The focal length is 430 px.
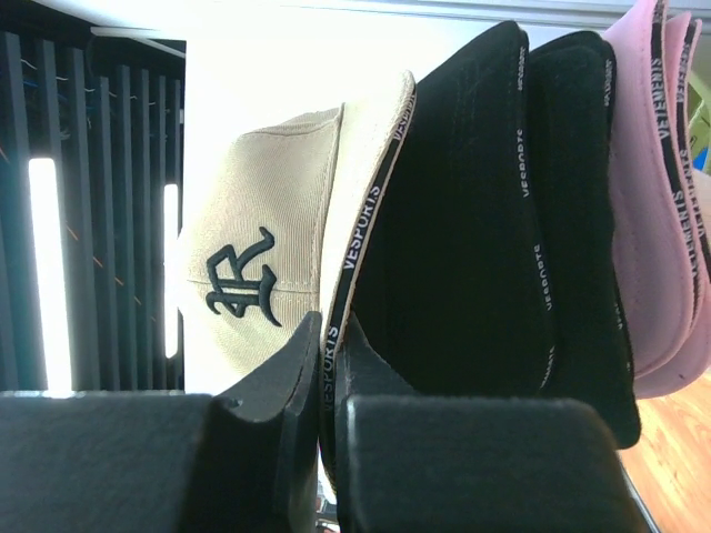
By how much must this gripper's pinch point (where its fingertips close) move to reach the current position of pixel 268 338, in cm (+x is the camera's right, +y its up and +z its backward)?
(-3.4, -1.6, -6.0)

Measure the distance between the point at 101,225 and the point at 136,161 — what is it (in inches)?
16.97

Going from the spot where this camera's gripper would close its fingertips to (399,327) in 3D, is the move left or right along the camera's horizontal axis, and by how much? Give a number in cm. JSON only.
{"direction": "right", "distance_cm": 2.8}

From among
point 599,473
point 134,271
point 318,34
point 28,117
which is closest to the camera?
point 599,473

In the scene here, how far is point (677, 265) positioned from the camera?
0.418 feet

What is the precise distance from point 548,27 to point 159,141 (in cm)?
243.1

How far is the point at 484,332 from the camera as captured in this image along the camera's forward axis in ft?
0.575

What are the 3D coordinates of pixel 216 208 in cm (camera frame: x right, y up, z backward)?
(-7.0, 2.9, -22.3)

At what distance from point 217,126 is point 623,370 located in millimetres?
911

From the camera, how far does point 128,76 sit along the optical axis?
229.5 cm

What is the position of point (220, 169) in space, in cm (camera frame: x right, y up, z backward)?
(-7.1, 5.1, -23.4)

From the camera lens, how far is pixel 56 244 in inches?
76.63

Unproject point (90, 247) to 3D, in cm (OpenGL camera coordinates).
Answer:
(-134.6, 8.5, -220.4)

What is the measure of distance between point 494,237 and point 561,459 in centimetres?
14.9

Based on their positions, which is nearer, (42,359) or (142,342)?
(42,359)

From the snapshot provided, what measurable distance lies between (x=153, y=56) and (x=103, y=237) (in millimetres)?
1067

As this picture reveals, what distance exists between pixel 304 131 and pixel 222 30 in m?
0.780

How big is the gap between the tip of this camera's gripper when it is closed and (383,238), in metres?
0.064

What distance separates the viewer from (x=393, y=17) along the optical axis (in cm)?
78.8

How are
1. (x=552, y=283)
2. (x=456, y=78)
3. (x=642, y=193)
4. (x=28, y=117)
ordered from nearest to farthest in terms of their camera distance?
(x=642, y=193), (x=552, y=283), (x=456, y=78), (x=28, y=117)

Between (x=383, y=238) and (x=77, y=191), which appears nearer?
(x=383, y=238)

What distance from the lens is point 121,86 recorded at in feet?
7.379

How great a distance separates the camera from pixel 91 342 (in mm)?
2304

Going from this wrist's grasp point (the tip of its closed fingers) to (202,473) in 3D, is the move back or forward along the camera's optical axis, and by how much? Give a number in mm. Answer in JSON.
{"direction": "back", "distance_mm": 112}

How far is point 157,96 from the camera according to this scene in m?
2.537

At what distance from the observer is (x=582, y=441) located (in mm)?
32

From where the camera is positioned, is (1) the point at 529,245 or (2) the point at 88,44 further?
(2) the point at 88,44
